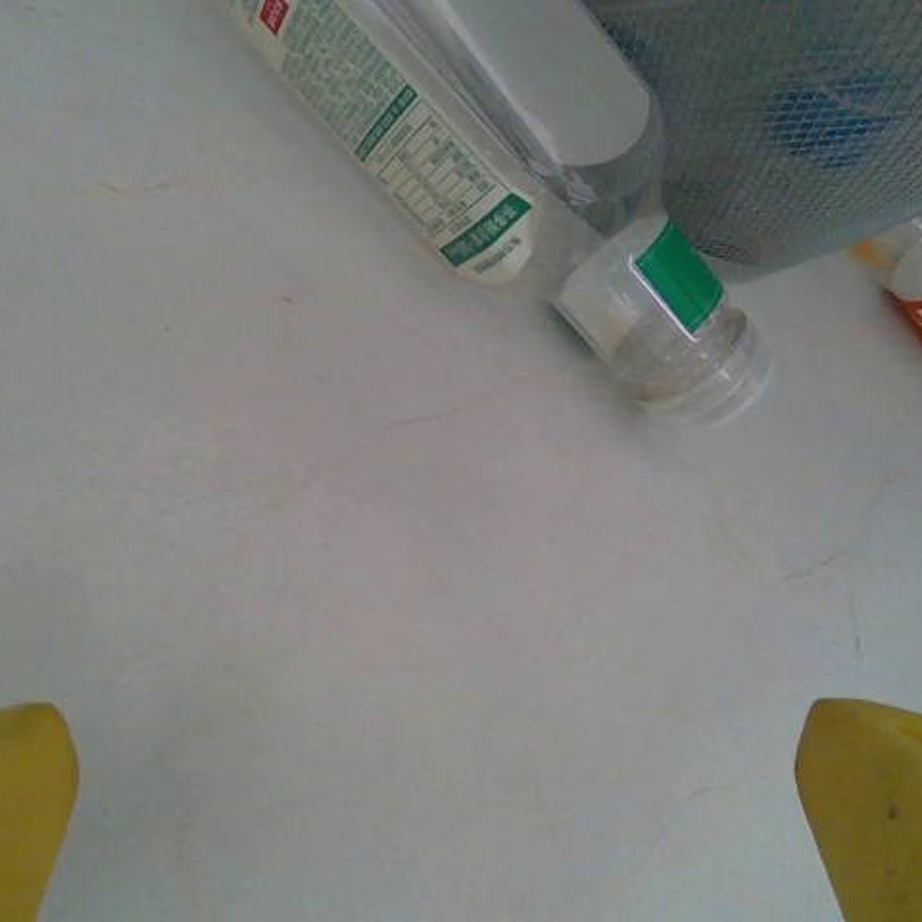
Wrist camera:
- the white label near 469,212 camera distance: 19.6 cm
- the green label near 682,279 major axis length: 2.5 cm
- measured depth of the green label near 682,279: 20.6 cm
